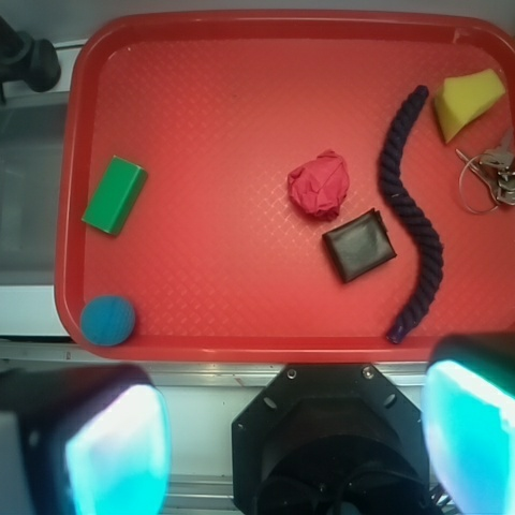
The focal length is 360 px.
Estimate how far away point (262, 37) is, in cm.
30.9
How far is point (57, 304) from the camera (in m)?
0.276
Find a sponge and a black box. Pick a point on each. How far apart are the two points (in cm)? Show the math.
Sponge: pixel (468, 103), depth ≈ 28.2 cm
Black box: pixel (359, 246), depth ≈ 27.8 cm
Offset across the image ≈ 14.9 cm
Depth offset = 28.2 - 27.8 = 0.4 cm
Straight-line distance = √(offset across the image² + depth offset²) = √(14.9² + 0.4²) = 14.9 cm
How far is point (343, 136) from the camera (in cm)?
30.5
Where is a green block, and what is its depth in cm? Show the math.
Pixel: (114, 193)
Opposite edges: (98, 229), (131, 162)
Size in pixels = √((131 - 98)² + (229 - 162)²) = 75 px
Physical size ≈ 6.1 cm
Distance from the camera = focal length × physical size / size in pixels = 360 × 6.1 / 75 = 29.3 cm
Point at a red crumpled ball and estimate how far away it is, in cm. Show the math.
Pixel: (321, 185)
Opposite edges: (294, 205), (348, 174)
Size in pixels = √((348 - 294)² + (205 - 174)²) = 62 px
Physical size ≈ 4.9 cm
Distance from the camera = focal length × physical size / size in pixels = 360 × 4.9 / 62 = 28.5 cm
